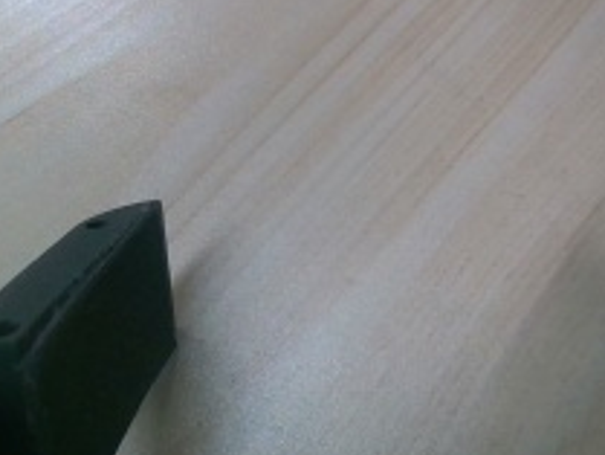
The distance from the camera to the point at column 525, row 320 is 10.1 cm.
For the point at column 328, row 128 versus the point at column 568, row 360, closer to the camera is the point at column 568, row 360.
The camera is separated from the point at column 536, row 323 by 10.1 cm.
